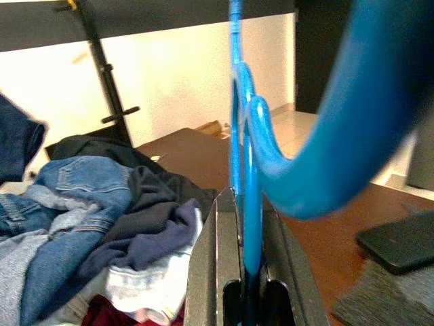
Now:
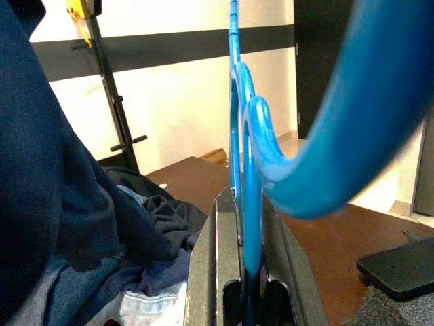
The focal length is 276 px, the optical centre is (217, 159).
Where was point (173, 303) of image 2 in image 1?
[162, 277]
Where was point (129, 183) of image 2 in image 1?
[115, 155]
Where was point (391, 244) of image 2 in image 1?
[390, 218]
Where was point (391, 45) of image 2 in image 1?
on the gripper
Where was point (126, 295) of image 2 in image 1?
[112, 270]
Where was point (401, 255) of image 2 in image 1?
[401, 229]
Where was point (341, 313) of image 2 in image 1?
[337, 287]
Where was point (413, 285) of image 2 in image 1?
[413, 259]
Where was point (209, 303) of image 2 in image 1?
on the gripper
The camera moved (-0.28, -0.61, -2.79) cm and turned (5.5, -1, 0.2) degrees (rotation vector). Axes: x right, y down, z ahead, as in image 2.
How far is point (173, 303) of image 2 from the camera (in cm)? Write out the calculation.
Match in image 1: (162, 277)
Lens distortion: small
Corrected for the turn = (162, 277) rotated by (-5.5, 1, -0.2) degrees = (165, 310)
Parallax in x = 165 - 173 = -8 px, too small to triangulate
Depth by eye ~ 28.5 cm
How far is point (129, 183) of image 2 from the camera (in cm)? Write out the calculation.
Match in image 1: (115, 155)
Lens distortion: small
Corrected for the turn = (115, 155) rotated by (-5.5, 1, -0.2) degrees = (120, 182)
Parallax in x = 120 - 129 = -9 px, too small to triangulate
Depth by eye ~ 47.1 cm
